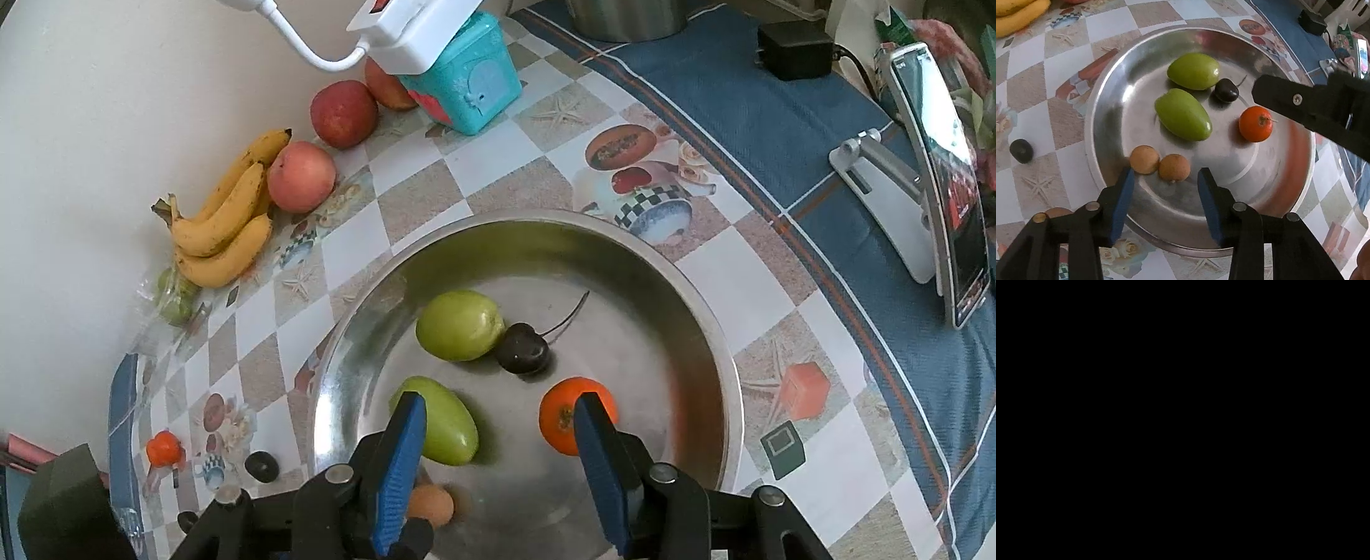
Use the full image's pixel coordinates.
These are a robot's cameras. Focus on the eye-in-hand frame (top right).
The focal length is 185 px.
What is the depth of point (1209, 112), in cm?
18.9
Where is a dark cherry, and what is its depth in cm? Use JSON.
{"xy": [1226, 89], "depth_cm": 17.8}
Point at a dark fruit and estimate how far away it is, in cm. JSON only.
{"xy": [1022, 150], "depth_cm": 14.2}
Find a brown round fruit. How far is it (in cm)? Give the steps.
Position in the image: (1174, 167)
Edge pixels: (1158, 168), (1190, 168)
Apparent size = 1190 - 1158 = 32 px
Real size ≈ 2.6 cm
Depth = focal length × real size / apparent size = 185 × 2.6 / 32 = 15.0 cm
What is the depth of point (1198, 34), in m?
0.191
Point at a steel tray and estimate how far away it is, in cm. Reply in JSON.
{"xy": [1113, 80], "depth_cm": 16.4}
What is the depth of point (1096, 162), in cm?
13.3
